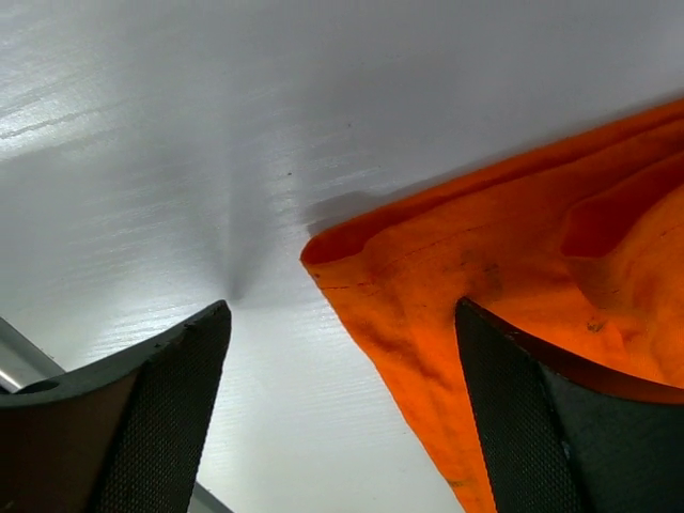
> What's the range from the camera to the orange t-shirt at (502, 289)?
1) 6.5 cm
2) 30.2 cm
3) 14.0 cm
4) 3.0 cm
3
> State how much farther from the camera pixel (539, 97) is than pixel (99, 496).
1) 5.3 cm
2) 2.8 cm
2
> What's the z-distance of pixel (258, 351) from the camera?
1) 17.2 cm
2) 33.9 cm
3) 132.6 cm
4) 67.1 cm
1
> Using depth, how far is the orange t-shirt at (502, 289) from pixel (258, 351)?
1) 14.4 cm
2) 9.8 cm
2
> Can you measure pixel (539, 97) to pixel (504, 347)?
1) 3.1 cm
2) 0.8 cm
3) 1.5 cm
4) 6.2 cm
4
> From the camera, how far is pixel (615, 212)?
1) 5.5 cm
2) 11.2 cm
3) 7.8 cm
2
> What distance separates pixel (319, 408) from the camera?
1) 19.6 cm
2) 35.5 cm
1
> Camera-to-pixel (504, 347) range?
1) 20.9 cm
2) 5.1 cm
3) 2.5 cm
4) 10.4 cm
4
